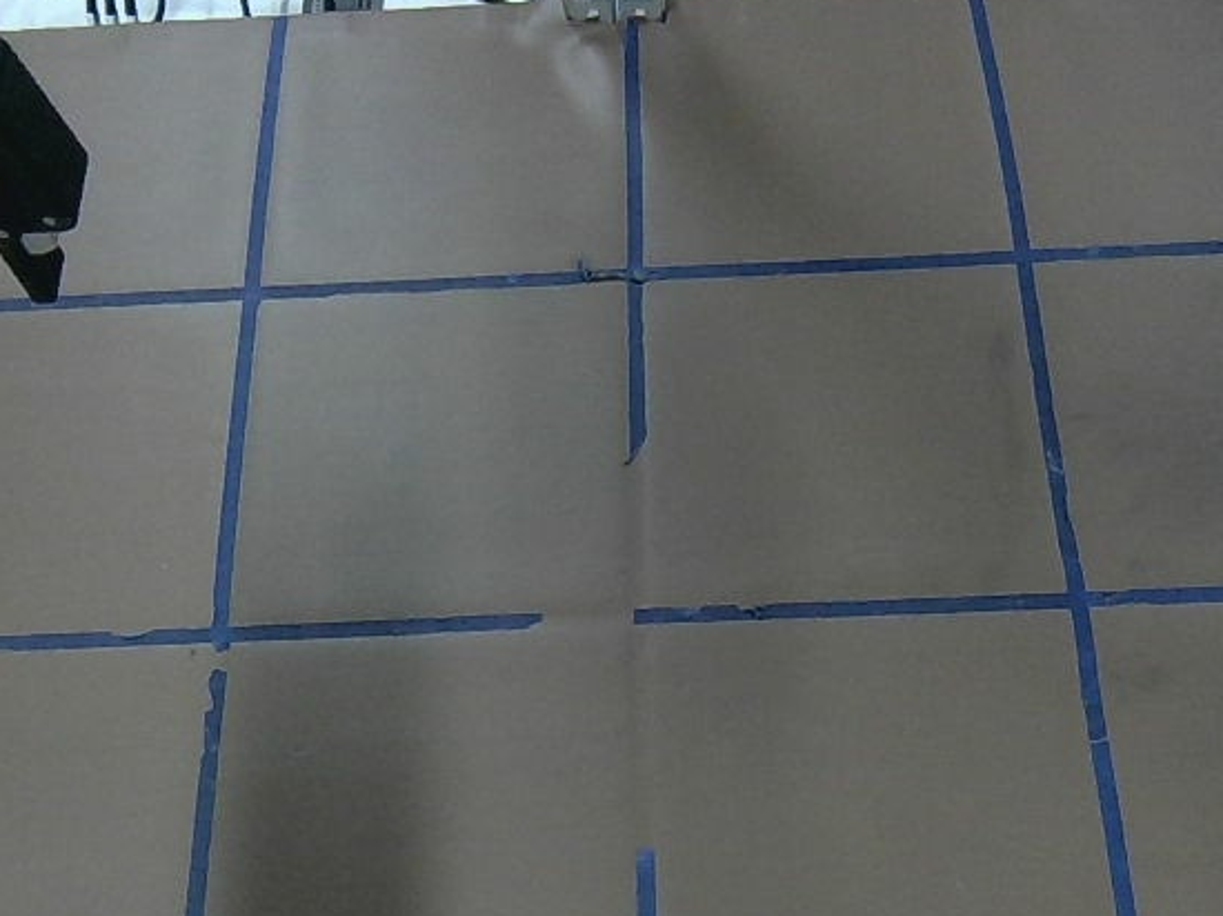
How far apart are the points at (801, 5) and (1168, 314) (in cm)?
33.6
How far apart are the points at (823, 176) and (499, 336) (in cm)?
23.7
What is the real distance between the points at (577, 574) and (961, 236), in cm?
33.6
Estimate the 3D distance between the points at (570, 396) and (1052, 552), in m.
0.300
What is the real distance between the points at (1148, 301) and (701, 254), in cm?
27.6
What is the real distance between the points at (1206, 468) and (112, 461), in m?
0.652
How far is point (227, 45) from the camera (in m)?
1.087
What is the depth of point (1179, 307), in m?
0.948
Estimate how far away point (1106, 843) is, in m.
0.814
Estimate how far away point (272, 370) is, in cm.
97.1
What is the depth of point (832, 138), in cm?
101.8
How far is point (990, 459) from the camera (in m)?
0.912
